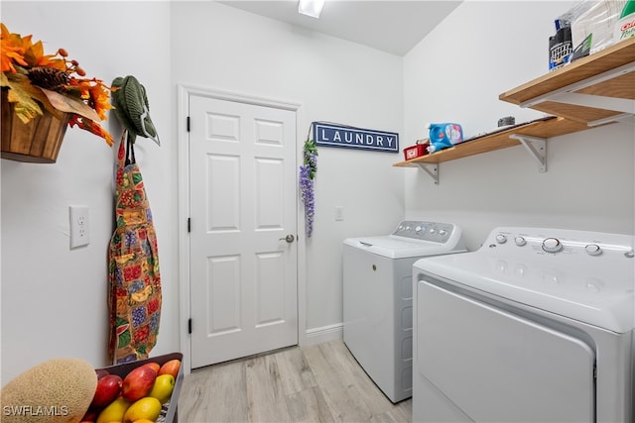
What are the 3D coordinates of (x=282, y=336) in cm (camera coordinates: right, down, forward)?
(-29, 102, 198)

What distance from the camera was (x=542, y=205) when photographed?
1.33 meters

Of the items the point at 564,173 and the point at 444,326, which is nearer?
the point at 444,326

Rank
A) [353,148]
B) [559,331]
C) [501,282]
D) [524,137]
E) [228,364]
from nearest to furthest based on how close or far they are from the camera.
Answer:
[559,331]
[501,282]
[524,137]
[228,364]
[353,148]

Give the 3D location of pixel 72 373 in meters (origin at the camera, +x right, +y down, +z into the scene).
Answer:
(-0.42, 0.28, 0.42)

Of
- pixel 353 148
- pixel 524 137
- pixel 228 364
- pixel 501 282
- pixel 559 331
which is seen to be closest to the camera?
pixel 559 331

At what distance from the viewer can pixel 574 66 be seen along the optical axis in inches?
28.4

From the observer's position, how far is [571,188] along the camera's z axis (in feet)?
3.99

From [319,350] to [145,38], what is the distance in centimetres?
236

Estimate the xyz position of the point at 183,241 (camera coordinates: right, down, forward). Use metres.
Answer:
(-0.95, 0.21, 1.71)

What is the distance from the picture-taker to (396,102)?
238cm

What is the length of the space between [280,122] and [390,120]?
1102mm

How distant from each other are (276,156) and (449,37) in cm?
165

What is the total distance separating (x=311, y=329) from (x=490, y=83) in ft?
7.41

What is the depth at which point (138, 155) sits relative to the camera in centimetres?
119

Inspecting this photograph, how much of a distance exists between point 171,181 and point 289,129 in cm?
97

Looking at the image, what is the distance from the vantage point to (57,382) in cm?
40

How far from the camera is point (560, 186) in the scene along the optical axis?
1.26 metres

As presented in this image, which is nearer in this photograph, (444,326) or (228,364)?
(444,326)

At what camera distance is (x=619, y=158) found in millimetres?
1068

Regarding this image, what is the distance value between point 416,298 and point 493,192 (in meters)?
0.98

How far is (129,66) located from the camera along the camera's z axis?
1.09 m

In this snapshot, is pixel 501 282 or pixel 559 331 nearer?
pixel 559 331
